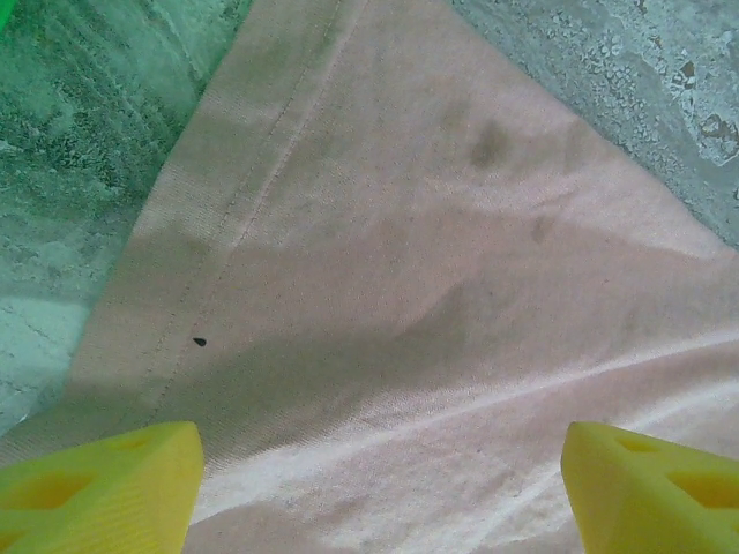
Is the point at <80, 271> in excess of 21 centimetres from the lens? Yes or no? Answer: No.
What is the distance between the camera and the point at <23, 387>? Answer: Roughly 11.9 centimetres.
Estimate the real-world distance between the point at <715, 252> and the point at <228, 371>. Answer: roughly 18.7 centimetres
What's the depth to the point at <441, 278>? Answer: Roughly 14.7 centimetres.
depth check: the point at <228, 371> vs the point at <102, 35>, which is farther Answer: Farther: the point at <228, 371>
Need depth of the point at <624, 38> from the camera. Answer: Estimated at 14.7 centimetres.
